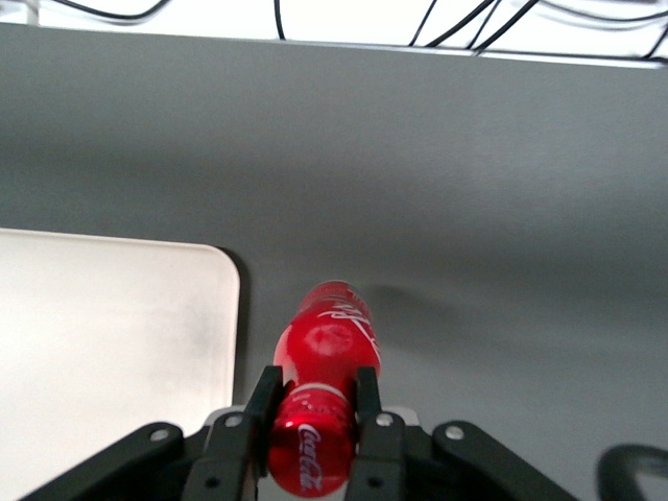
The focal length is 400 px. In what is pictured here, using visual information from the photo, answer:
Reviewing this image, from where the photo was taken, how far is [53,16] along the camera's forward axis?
373 millimetres

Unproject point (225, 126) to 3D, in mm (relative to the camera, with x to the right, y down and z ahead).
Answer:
(-102, -112, 361)

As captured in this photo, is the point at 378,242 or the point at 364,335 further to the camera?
the point at 378,242

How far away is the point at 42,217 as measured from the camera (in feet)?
1.211

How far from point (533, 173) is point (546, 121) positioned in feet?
0.155

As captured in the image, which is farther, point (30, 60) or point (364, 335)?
point (30, 60)

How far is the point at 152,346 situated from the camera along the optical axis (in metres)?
0.371

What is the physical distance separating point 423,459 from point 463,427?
0.043 feet

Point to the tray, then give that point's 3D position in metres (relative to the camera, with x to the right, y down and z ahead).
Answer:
(103,346), at (-0.219, 0.089, 0.372)

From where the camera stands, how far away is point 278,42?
357mm

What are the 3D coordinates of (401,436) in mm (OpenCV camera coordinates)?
(16, 46, 100)

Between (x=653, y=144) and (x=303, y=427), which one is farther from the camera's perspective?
(x=653, y=144)

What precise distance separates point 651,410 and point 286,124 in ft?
1.372

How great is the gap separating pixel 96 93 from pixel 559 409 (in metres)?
0.511

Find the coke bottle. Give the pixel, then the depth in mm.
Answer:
(318, 397), 124 mm

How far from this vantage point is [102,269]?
0.369 meters

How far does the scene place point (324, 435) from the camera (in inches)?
4.55

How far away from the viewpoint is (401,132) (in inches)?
14.05

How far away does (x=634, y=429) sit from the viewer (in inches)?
14.21
